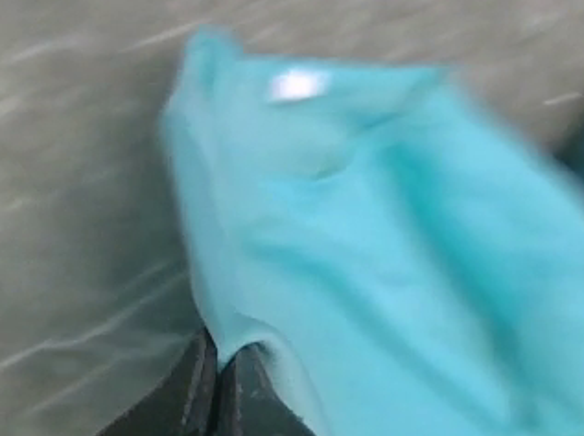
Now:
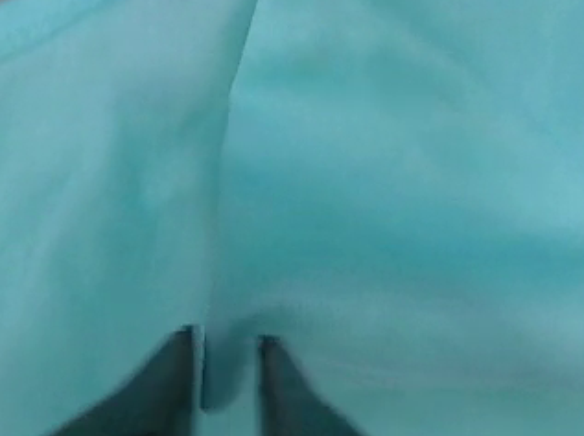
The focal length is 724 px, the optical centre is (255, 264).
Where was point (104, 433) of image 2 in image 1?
on the gripper
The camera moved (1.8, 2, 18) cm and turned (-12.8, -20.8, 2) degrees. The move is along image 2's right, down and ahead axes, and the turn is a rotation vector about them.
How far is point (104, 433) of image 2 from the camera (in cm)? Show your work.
In image 1: it moves with the camera, so can't triangulate
Depth by eye ~ 9.2 cm
